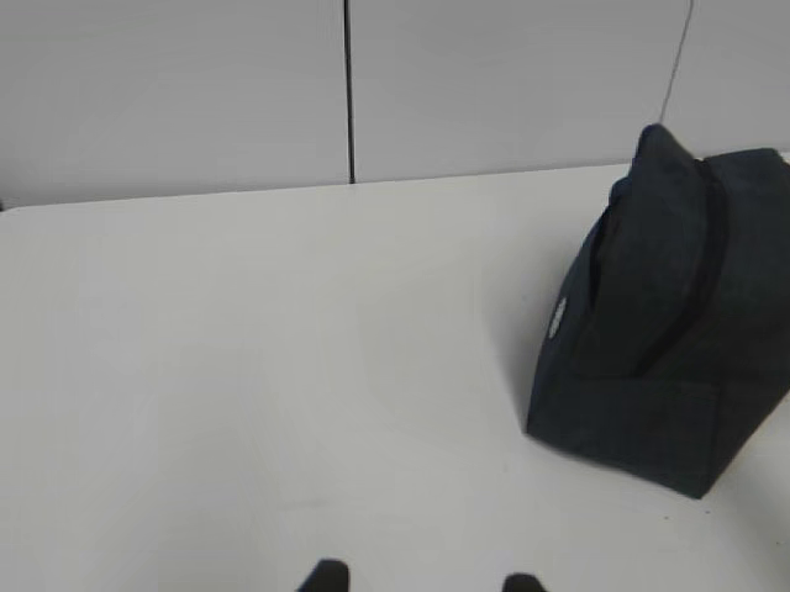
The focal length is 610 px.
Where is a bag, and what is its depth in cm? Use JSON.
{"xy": [667, 358], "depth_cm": 36.8}
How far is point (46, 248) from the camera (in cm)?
60.3
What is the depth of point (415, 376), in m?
0.479
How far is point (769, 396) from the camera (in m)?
0.368
